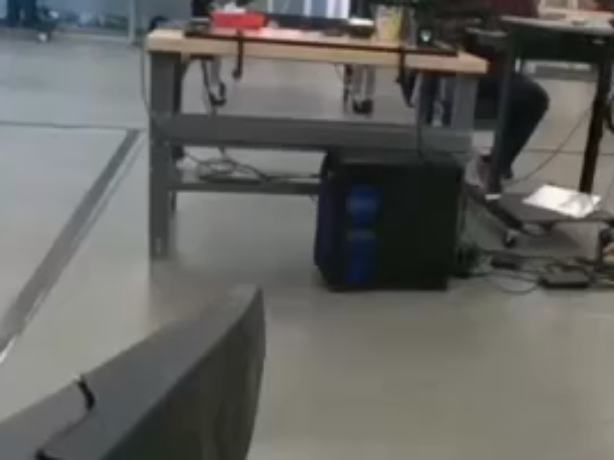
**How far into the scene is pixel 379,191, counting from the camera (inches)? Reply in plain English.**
About 20.6 inches.

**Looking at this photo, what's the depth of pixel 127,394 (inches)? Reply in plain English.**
Approximately 3.0 inches.

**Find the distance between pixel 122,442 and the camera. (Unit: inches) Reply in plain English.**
That's 2.6 inches.

